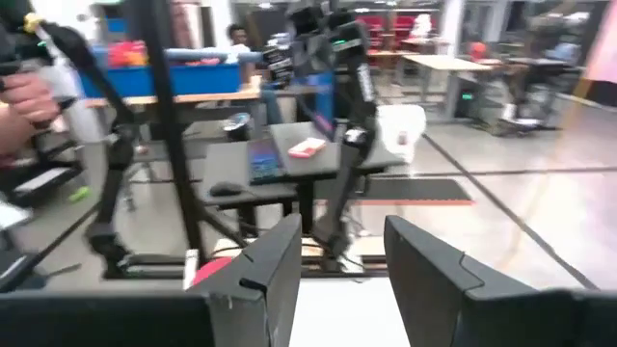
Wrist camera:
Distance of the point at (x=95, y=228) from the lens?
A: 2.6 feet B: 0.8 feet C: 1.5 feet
A

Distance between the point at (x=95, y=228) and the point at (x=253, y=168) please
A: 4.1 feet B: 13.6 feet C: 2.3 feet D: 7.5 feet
C

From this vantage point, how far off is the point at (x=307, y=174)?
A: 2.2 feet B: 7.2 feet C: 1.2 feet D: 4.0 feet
D

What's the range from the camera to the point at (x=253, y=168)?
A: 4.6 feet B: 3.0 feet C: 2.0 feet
A

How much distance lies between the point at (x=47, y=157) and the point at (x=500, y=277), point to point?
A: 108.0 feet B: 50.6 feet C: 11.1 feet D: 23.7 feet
C

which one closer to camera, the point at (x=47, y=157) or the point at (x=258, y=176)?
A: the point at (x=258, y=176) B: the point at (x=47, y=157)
A

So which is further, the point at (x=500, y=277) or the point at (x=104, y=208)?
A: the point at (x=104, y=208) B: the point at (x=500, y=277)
A

